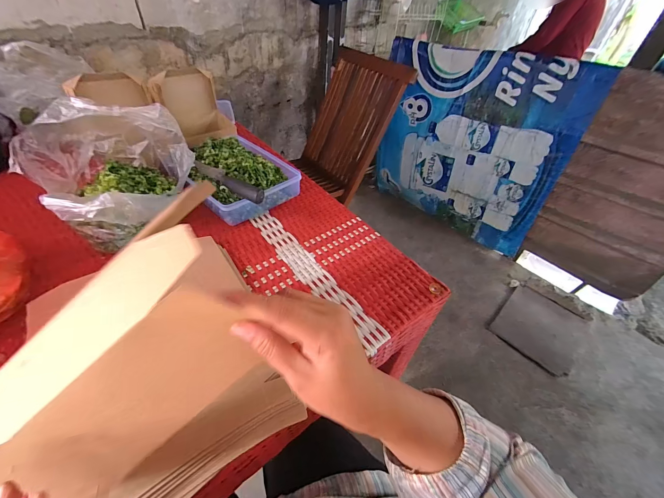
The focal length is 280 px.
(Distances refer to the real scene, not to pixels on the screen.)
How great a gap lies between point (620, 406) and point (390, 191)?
145.4cm

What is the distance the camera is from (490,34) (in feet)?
6.717

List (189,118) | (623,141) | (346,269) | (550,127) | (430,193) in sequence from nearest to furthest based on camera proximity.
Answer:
(346,269), (189,118), (623,141), (550,127), (430,193)

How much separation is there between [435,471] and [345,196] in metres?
1.101

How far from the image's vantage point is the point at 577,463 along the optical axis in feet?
3.117

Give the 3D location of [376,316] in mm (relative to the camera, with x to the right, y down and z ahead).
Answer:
(67, 103, 423)

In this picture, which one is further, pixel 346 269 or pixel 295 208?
pixel 295 208

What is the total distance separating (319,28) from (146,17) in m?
0.713

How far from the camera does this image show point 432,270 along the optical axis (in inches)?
56.15

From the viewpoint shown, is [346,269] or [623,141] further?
[623,141]

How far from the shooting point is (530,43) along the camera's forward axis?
1462 millimetres

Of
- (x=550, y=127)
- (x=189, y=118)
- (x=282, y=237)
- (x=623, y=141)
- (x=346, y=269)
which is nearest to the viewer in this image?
(x=346, y=269)

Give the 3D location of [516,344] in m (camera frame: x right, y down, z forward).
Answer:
(0.847, 0.439, 1.289)

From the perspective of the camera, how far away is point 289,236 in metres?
0.539

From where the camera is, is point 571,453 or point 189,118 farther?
point 571,453

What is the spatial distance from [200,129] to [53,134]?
320mm

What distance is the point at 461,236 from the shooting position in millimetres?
1669

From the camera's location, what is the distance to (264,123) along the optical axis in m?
1.421

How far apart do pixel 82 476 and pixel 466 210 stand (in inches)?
67.10

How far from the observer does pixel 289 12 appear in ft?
4.196

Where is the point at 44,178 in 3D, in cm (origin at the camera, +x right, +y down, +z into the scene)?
(-39.9, -9.8, 38.9)

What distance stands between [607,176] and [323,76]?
4.251 ft

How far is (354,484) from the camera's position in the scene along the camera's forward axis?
1.321ft
